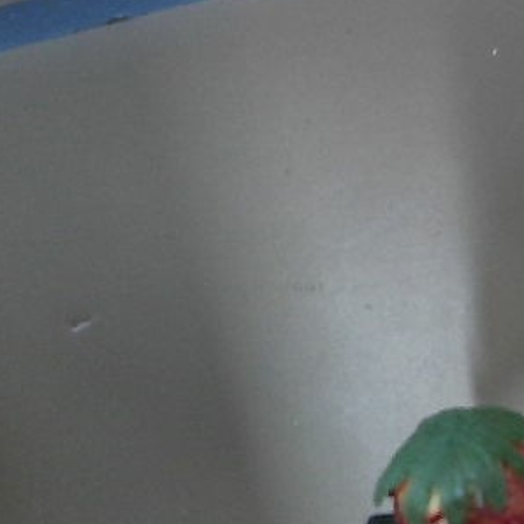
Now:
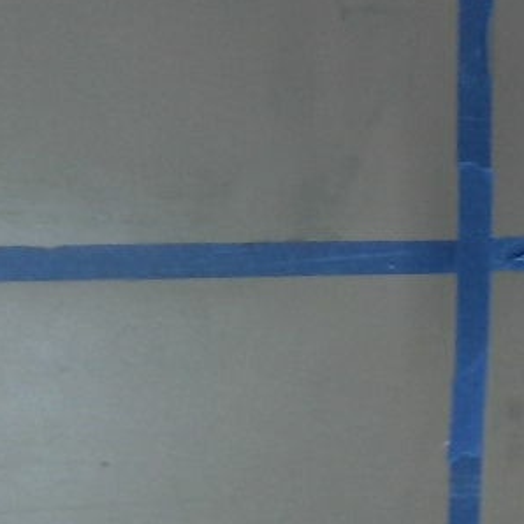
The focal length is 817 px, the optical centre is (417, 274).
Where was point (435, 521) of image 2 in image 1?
out of view
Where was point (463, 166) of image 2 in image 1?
out of view
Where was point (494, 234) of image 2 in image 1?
out of view
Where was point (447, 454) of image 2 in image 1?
out of view
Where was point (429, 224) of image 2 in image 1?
out of view
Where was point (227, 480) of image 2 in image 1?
out of view
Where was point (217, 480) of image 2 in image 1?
out of view
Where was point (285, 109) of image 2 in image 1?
out of view
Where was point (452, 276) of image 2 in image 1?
out of view
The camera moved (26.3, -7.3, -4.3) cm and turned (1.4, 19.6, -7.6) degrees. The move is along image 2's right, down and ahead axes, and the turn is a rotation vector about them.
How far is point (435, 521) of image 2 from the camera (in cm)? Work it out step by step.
In image 1: out of view, so can't triangulate
Estimated depth: about 24.8 cm
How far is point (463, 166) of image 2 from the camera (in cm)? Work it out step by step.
In image 1: out of view, so can't triangulate
Estimated depth: about 23.1 cm
